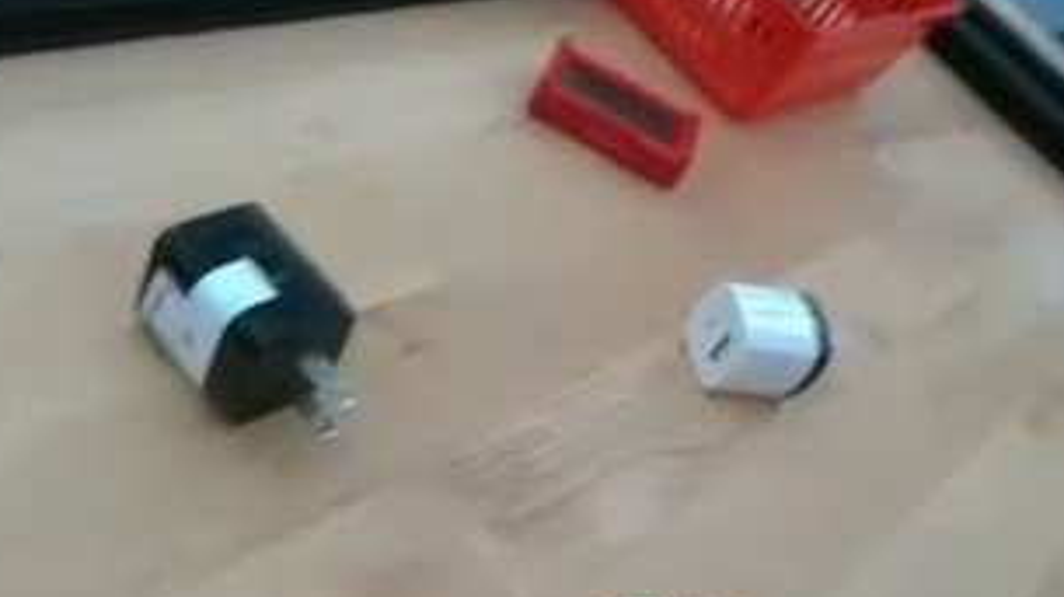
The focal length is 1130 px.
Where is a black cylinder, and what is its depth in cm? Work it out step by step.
Pixel: (242, 319)
Edges: (169, 230), (338, 421)
Size in the image = √((338 − 169)² + (421 − 230)²) = 255 px
Real size ≈ 5.6 cm
Distance from the camera = focal length × real size / size in the image = 1130 × 5.6 / 255 = 24.8 cm
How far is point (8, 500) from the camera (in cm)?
22.9
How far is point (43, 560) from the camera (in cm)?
22.5
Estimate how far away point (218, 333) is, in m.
0.247
